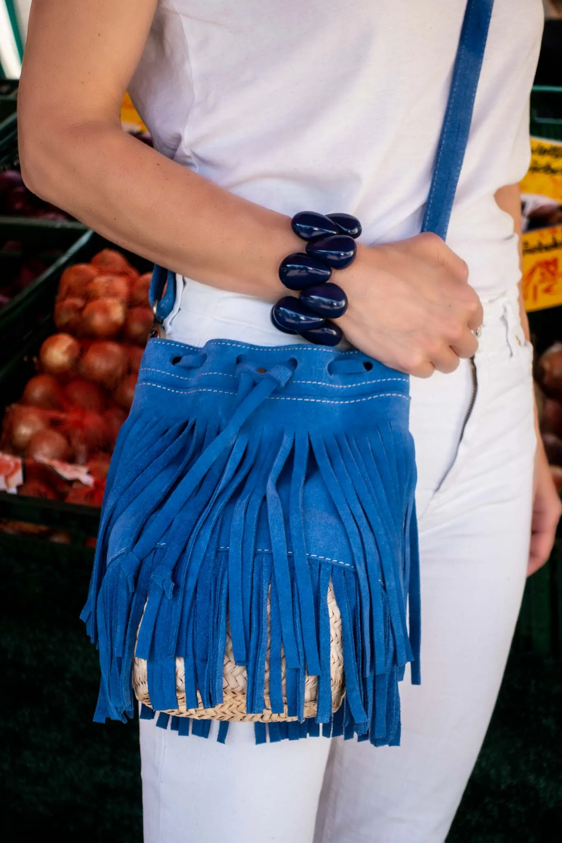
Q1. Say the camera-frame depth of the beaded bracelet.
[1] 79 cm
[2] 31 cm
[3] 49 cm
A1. 1

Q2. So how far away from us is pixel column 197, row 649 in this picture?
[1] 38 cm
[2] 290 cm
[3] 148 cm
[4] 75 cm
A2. 4

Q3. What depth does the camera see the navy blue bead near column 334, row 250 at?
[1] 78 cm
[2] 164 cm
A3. 1

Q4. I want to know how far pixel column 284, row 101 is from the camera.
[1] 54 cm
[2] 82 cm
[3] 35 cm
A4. 2

